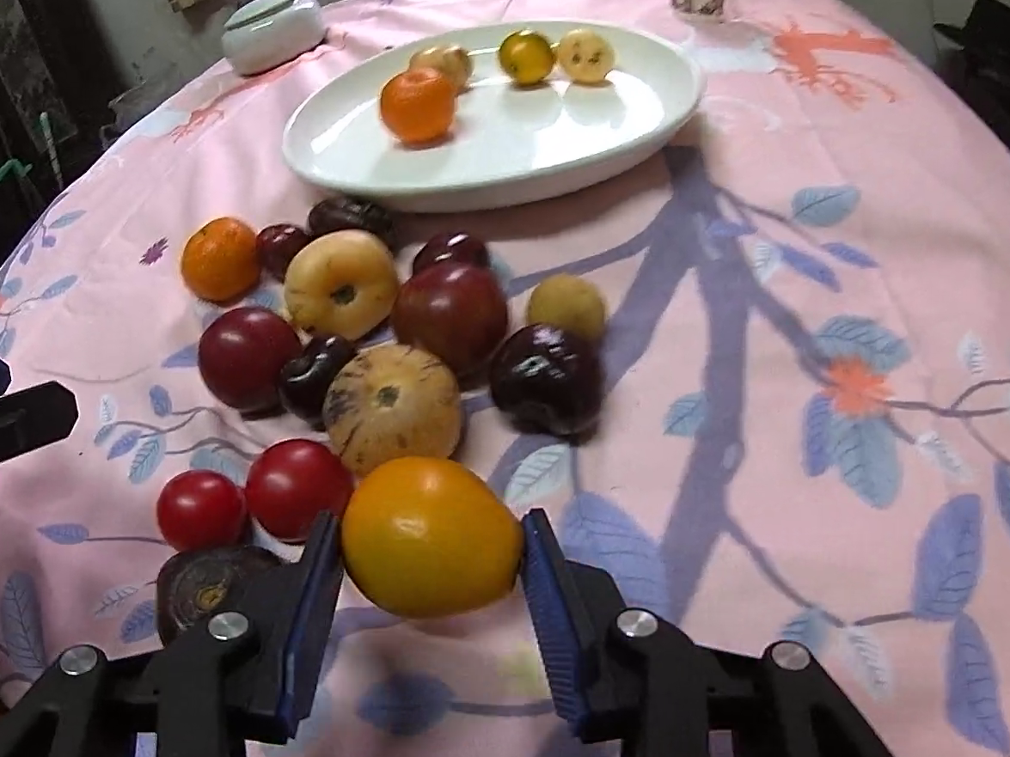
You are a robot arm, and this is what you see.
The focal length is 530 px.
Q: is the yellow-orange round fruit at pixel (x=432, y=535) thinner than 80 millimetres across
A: Yep
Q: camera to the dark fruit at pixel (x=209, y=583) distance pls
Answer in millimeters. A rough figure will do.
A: 137
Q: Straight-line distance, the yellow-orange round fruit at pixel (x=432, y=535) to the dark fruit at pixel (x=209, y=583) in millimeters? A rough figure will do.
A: 79
